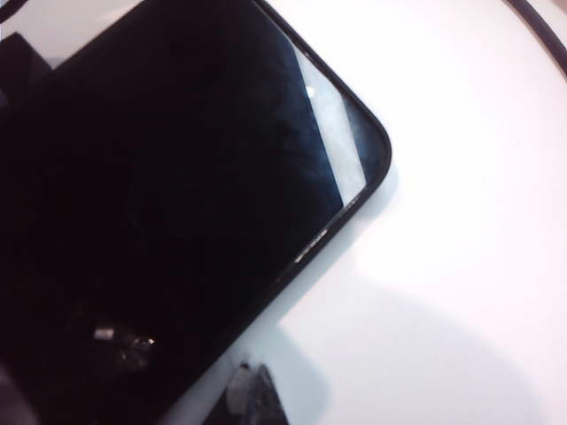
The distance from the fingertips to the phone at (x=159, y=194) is 0.06 metres.
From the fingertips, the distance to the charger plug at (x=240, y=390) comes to 0.01 metres.
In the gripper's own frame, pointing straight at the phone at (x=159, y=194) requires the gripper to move up.
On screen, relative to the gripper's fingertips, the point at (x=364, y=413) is lower.
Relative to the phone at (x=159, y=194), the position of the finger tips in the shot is lower.
